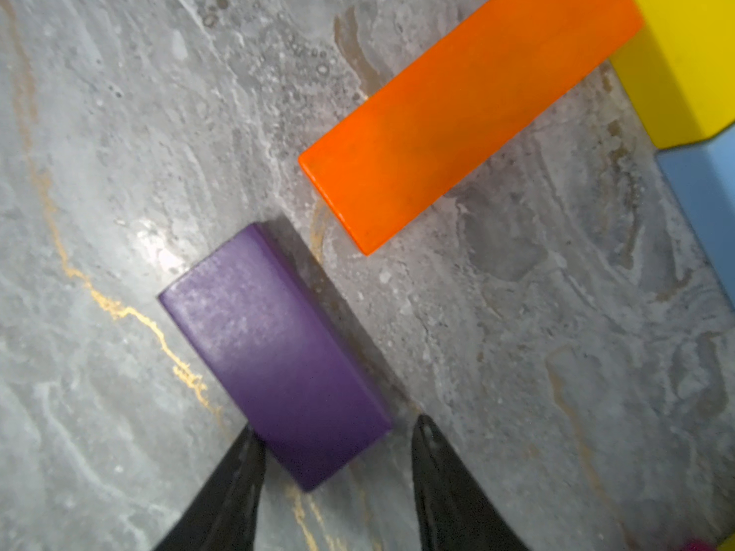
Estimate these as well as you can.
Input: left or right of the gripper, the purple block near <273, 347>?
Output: left
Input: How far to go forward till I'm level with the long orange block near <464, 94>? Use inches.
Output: about 1.1 in
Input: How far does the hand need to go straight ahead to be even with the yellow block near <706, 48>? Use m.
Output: about 0.035 m
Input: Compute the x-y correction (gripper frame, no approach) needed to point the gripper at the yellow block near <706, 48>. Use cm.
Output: right: 9.2 cm, up: 9.2 cm
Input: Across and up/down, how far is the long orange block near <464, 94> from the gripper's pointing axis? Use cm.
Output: right: 2.9 cm, up: 8.3 cm
